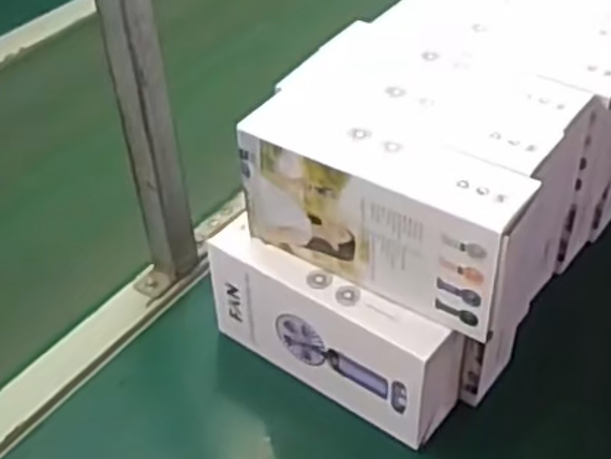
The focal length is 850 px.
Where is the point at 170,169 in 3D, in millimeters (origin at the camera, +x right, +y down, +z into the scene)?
(-103, -46, 651)

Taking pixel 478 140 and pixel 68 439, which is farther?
pixel 68 439

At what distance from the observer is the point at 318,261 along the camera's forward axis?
583 mm

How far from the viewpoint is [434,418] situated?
1.936 feet

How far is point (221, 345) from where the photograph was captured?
2.180 ft

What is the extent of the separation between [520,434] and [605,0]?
0.335 m

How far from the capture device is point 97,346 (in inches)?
26.11

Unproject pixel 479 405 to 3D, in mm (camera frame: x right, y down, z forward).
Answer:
(126, 127, 611)

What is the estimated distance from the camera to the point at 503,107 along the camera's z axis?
556 millimetres

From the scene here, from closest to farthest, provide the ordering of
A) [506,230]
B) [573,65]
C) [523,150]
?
1. [506,230]
2. [523,150]
3. [573,65]

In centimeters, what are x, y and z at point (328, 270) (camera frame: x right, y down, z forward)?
(1.6, 2.8, 58.0)

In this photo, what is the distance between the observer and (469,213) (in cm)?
48.3

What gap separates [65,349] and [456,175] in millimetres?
344

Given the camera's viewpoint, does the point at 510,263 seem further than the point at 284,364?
No

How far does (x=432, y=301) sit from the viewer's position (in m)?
0.537

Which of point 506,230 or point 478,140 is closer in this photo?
point 506,230

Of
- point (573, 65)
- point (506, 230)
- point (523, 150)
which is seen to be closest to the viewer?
point (506, 230)

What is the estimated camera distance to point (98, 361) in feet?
2.147

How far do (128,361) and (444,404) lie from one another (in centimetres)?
24.4

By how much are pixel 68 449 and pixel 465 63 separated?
1.287 ft

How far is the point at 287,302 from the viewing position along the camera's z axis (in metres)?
0.590

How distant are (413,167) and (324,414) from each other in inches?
8.35

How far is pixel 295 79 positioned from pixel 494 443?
0.950 ft
